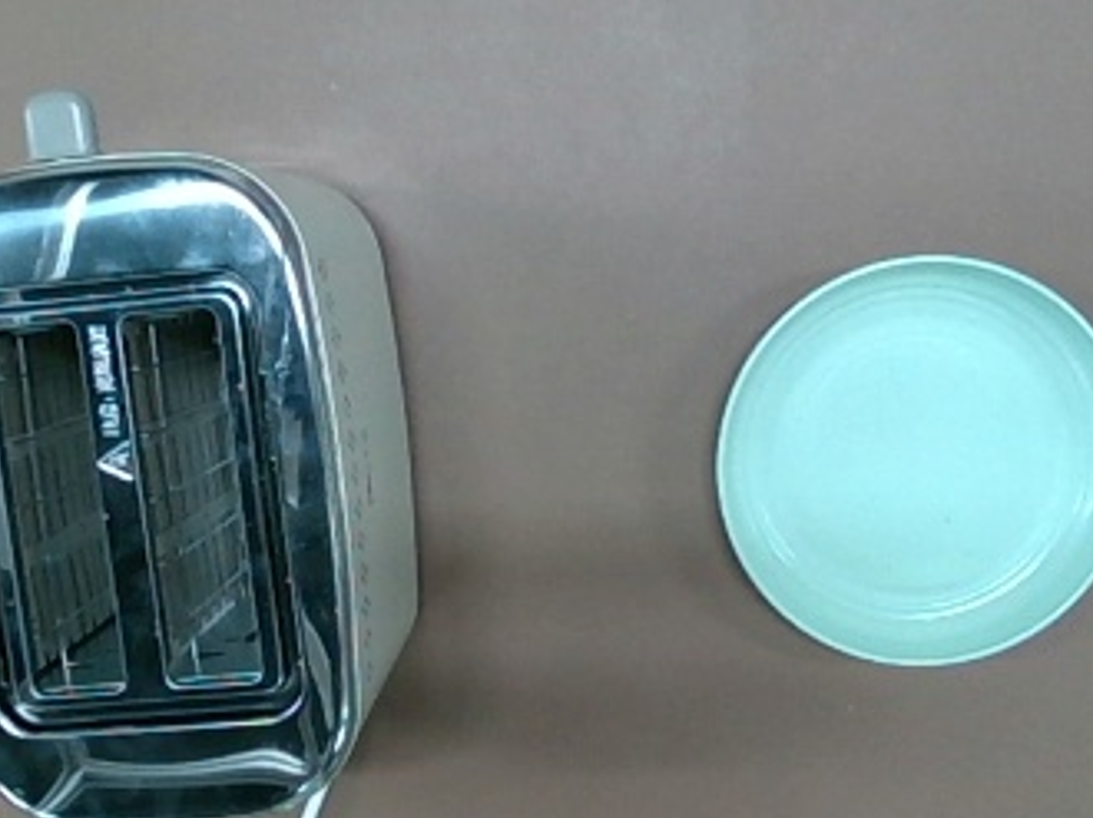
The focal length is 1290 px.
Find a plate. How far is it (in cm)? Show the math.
Location: (922, 461)
Endpoints: (925, 256), (925, 664)
Size in pixels = 664 - 256 = 408 px
Real size: about 19.7 cm
Distance = focal length * real size / size in pixels = 1290 * 19.7 / 408 = 62.3 cm
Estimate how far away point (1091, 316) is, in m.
0.618
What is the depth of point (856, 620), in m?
0.630
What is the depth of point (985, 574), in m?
0.630
